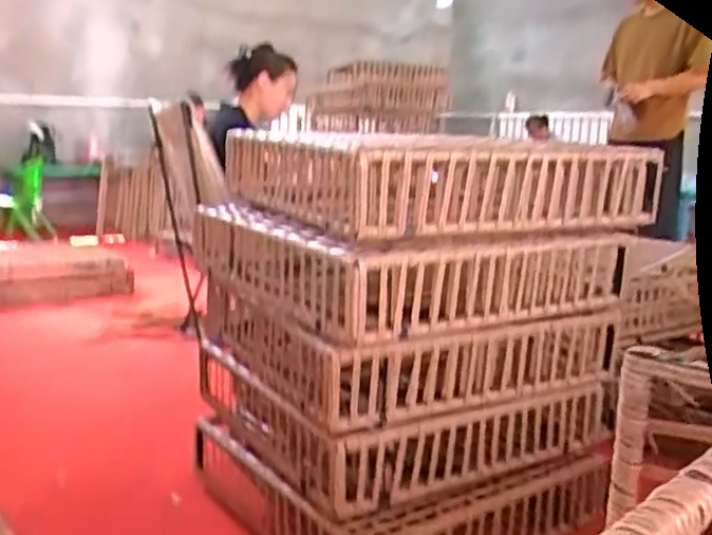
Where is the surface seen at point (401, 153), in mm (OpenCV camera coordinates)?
(68, -167, 1076)

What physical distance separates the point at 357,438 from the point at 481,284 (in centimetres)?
31.6

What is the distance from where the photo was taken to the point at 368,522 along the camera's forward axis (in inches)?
47.66

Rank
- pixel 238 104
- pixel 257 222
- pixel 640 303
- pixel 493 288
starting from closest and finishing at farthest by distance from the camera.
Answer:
pixel 493 288 → pixel 257 222 → pixel 640 303 → pixel 238 104

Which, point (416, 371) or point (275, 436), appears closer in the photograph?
point (416, 371)

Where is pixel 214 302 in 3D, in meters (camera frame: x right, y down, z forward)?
(-0.316, 0.079, 1.636)

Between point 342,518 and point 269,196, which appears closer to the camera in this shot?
point 342,518

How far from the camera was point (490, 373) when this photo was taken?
1.28m

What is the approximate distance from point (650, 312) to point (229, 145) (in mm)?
1080

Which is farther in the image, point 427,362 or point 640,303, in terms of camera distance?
point 640,303

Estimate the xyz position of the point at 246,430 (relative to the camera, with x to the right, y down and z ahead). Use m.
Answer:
(-0.226, 0.337, 1.511)

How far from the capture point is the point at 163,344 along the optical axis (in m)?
2.69

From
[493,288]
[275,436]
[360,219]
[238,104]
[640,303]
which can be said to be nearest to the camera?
[360,219]

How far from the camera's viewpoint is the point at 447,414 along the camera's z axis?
125.5 cm

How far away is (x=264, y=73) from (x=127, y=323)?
3.578 ft

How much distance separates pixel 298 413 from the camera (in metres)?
1.27

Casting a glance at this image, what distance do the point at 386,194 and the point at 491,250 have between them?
0.21 metres

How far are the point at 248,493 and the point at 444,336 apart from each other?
1.980 ft

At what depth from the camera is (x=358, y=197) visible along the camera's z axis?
43.09 inches

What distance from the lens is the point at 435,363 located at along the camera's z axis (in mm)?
1223

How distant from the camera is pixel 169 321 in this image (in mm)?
2842

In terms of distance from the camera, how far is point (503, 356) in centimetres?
127.9

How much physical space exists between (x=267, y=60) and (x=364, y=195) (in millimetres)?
1528
